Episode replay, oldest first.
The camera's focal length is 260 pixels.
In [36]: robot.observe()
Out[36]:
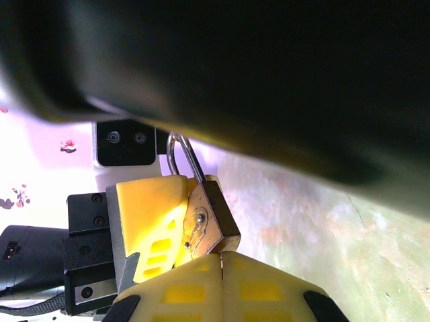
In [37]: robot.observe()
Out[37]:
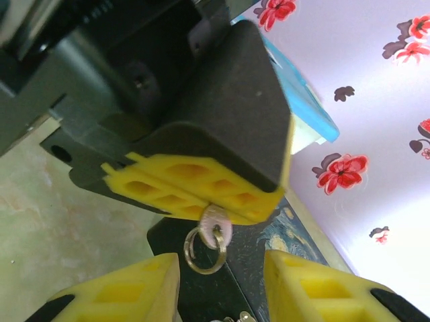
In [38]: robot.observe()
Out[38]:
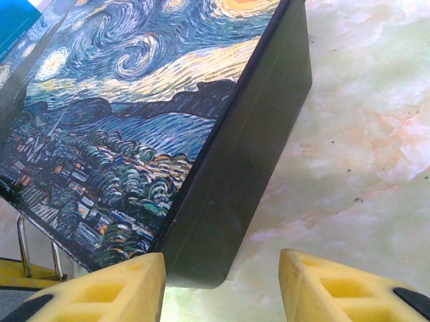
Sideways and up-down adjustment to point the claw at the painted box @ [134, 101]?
0.043 m left, 0.045 m up
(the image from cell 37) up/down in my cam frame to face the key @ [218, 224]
up
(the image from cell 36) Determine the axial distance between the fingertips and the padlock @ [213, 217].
0.008 m
